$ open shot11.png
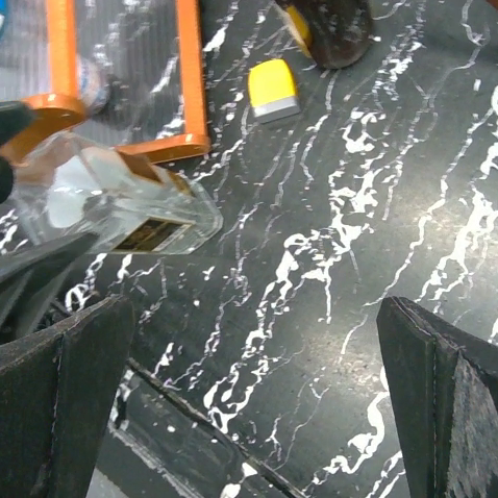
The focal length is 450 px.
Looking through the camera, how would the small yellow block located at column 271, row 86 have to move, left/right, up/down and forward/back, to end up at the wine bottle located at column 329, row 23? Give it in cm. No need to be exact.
right by 5, up by 2, back by 7
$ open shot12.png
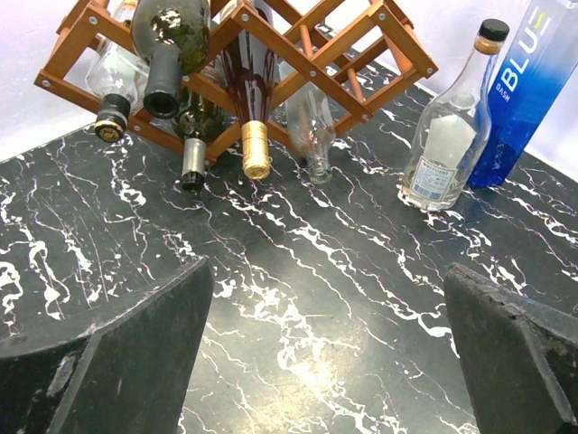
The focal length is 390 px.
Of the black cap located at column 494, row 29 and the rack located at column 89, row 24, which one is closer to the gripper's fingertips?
black cap
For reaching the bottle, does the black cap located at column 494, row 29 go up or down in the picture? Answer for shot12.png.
down
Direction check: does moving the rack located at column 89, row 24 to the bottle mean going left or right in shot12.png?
right
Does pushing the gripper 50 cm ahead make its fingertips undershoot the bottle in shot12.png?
no
